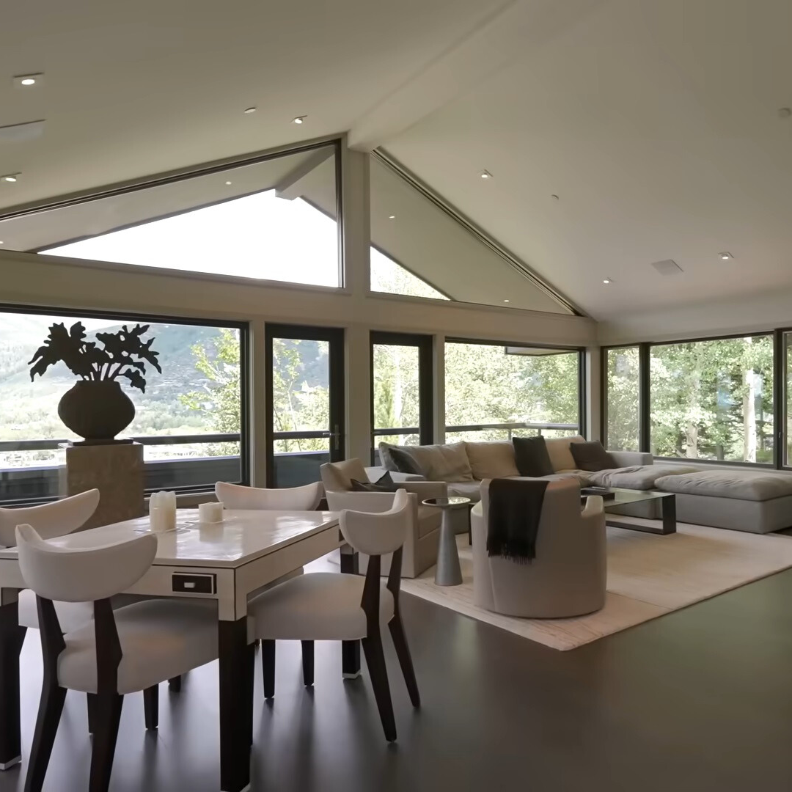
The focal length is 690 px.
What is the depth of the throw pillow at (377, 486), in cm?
528.9
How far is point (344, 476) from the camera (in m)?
5.242
